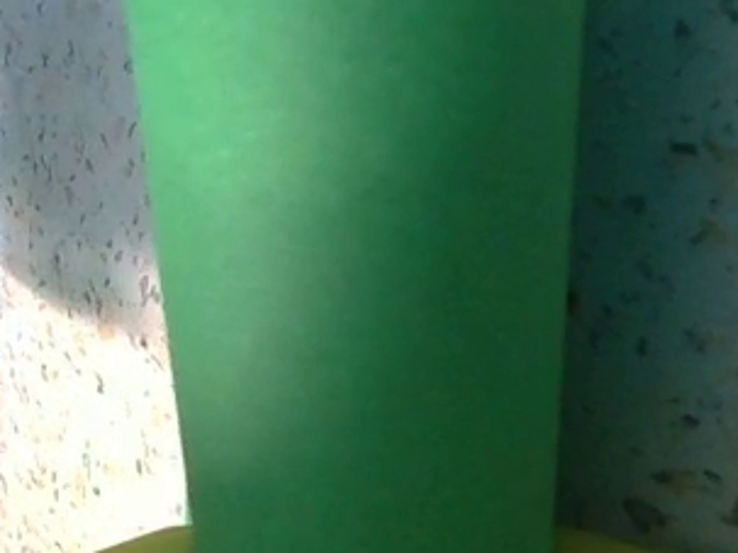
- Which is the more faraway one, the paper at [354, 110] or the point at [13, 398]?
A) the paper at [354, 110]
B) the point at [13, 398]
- B) the point at [13, 398]
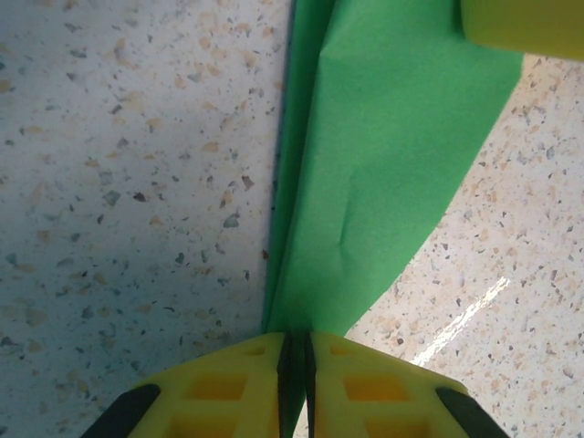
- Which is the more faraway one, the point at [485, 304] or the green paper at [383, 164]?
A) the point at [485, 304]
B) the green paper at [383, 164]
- A) the point at [485, 304]
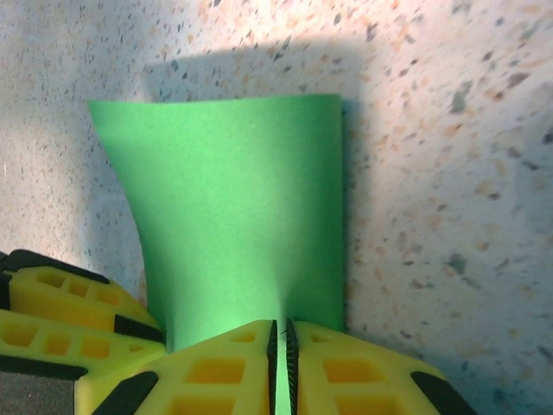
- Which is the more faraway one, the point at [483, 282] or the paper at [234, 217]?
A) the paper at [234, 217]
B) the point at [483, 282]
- A) the paper at [234, 217]
